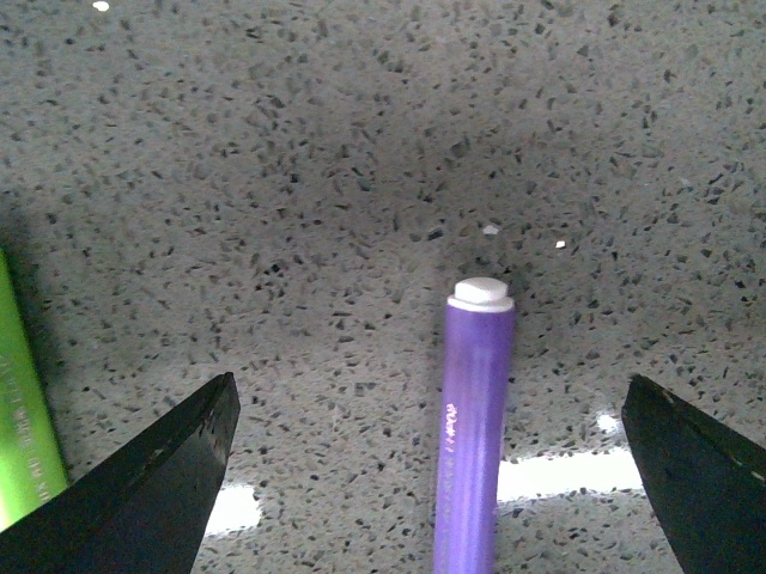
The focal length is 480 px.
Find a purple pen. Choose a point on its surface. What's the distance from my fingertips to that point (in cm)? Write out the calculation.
Where the fingertips would meet: at (424, 394), depth ≈ 10.2 cm
Purple pen: at (480, 307), depth ≈ 11.0 cm
Ahead = object depth - fingertip depth = 11.0 - 10.2 = 0.8 cm
Right of the fingertips ≈ 1.4 cm
Down from the fingertips ≈ -1.8 cm
Total distance = √(ahead² + right² + down²) = √(0.8² + 1.4² + (-1.8)²) = 2.4 cm
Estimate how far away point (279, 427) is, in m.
0.126
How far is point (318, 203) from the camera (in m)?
0.117
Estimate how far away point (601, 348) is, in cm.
12.5
